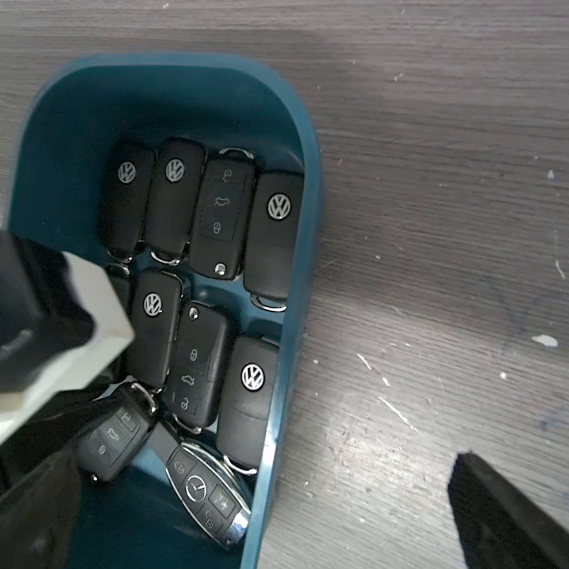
> how far the shallow teal box @ <309, 160> from gripper fingers
[A] 9.9 in [B] 2.3 in [C] 3.7 in [D] 6.1 in
[C]
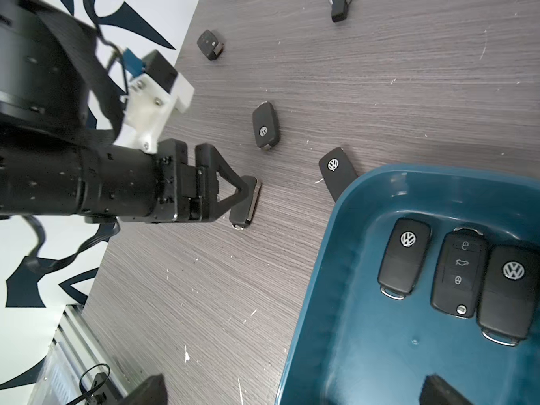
> how far the loose black fob @ <337, 170> from gripper fingers
[A] 9.3 in [B] 17.2 in [C] 58.0 in [D] 31.5 in
[A]
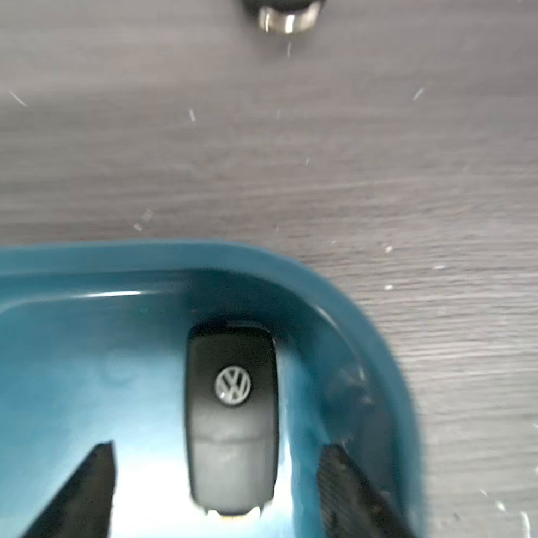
> how far the key @ <232, 403> from gripper fingers
[A] 1.9 in [B] 0.6 in [C] 3.5 in [D] 1.1 in
[D]
